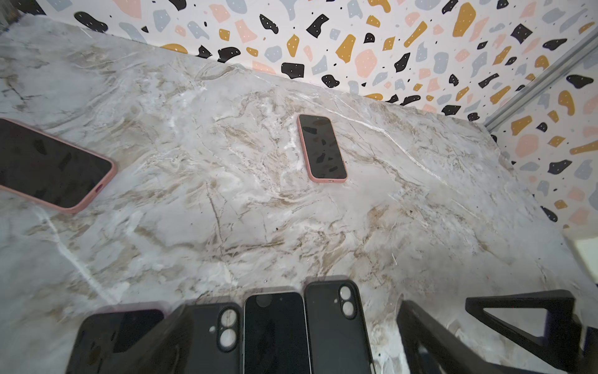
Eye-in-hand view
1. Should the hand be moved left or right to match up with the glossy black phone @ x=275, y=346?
Left.
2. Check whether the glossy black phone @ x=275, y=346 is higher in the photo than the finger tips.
Nope.
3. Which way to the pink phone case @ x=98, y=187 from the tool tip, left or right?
Left.
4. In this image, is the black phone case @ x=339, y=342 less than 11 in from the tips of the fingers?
Yep.
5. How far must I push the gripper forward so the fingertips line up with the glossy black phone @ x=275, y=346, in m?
About 0.076 m.
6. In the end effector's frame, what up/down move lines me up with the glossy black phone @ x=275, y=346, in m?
Down 0.150 m.
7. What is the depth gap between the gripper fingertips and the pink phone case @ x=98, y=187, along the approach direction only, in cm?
About 17.8 cm.
